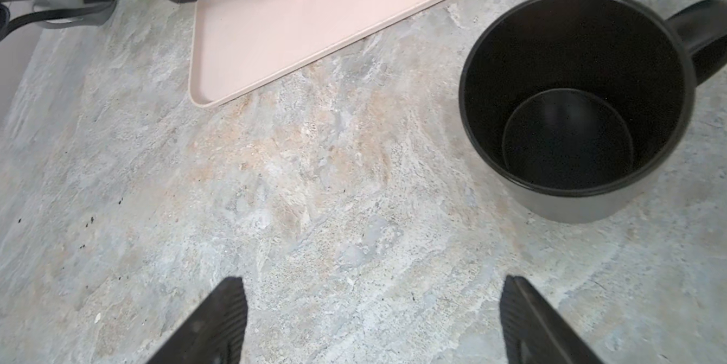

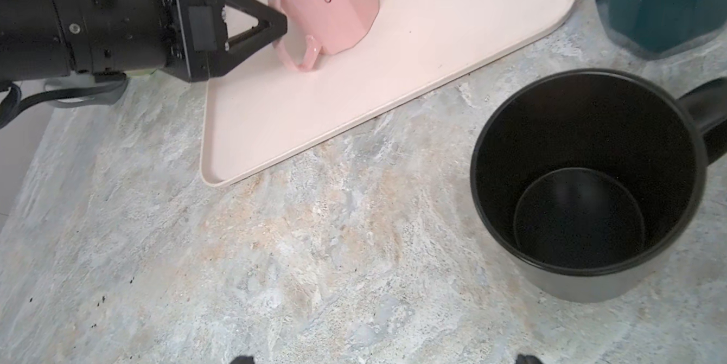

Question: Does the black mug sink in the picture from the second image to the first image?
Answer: no

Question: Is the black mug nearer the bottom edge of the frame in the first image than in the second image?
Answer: no

